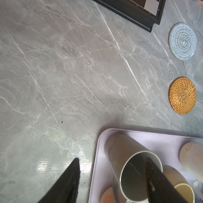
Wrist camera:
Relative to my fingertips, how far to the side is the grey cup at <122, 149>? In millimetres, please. 18 millimeters to the right
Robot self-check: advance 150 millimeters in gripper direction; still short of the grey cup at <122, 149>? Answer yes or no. no
